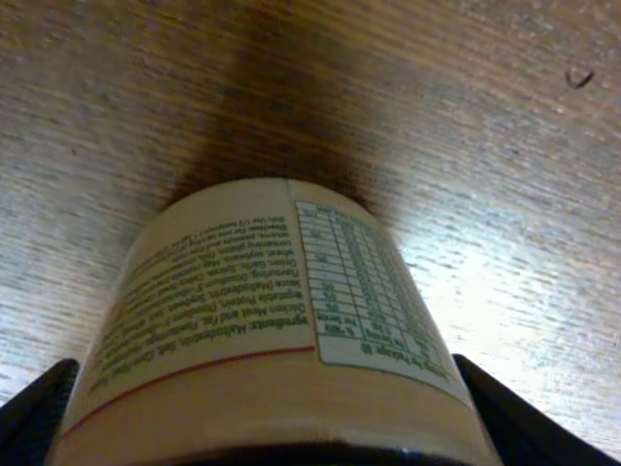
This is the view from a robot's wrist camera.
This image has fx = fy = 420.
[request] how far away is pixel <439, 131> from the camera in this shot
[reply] 9 cm.
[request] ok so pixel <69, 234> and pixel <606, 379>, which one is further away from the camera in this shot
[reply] Pixel <606, 379>.
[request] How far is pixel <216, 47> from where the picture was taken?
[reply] 8 cm.
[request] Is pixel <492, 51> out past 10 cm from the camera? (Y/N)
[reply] N.
